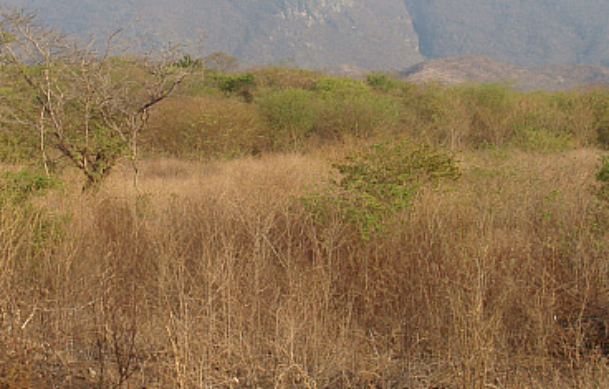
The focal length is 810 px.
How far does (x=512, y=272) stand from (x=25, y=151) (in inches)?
280

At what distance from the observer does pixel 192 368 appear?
4490mm

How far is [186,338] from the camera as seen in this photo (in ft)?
14.3

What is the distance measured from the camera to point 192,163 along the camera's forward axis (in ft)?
60.1

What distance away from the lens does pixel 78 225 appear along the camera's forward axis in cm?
784

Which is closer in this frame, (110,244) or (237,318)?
(237,318)

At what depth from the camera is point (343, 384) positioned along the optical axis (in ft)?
16.7

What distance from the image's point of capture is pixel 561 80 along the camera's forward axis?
263 feet

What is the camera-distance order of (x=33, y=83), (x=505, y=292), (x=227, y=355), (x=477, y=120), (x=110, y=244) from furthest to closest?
(x=477, y=120) → (x=33, y=83) → (x=110, y=244) → (x=505, y=292) → (x=227, y=355)

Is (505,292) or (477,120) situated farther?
(477,120)

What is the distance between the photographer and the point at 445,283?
615 cm

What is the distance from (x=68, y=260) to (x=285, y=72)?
83.3 ft

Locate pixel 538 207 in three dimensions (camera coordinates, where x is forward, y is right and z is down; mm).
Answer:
(8413, 2358, 136)

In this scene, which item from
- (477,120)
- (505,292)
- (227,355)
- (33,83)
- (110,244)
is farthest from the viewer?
(477,120)

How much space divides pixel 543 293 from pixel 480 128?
60.8 ft

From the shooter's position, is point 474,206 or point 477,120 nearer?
point 474,206

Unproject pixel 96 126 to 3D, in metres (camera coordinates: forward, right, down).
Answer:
(10.86, -2.83, -0.93)

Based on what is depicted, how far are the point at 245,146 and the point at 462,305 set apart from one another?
17020 mm

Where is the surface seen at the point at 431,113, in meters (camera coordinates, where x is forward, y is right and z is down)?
(25.02, 3.82, -2.46)

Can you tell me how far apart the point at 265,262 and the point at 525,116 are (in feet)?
60.3

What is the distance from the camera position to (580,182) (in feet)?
31.9

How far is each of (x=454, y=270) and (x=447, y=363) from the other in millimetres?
1467

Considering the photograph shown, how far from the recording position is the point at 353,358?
17.5ft
